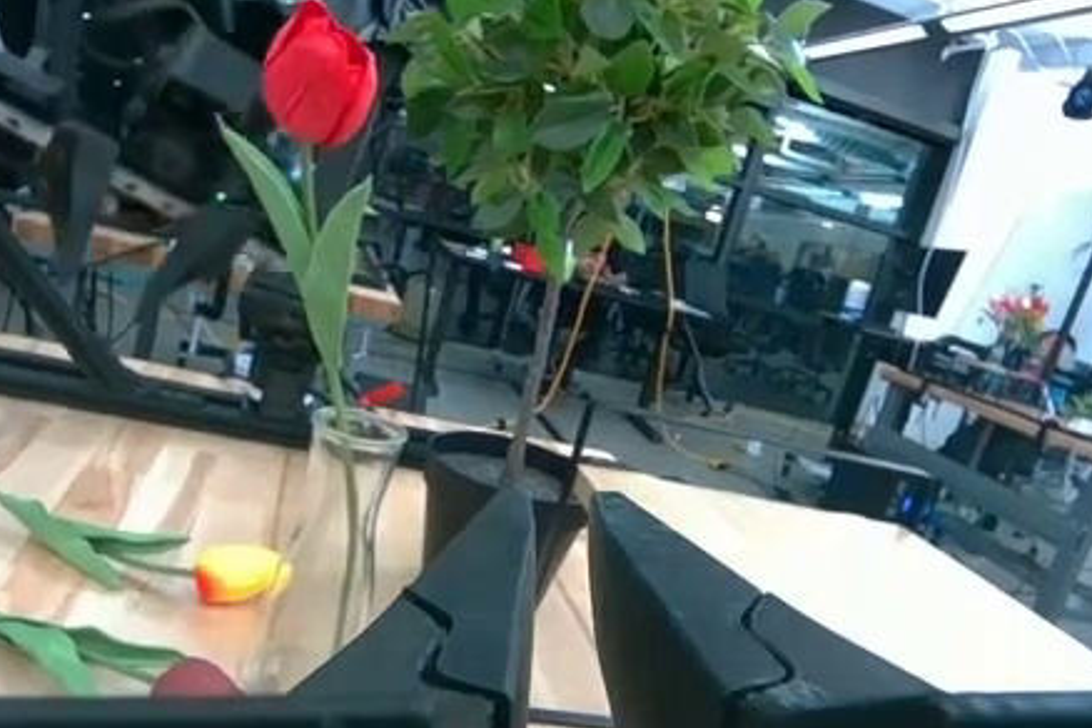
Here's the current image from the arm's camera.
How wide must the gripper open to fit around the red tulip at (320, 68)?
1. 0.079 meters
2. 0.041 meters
2
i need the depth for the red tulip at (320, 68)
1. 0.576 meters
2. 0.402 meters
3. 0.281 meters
3
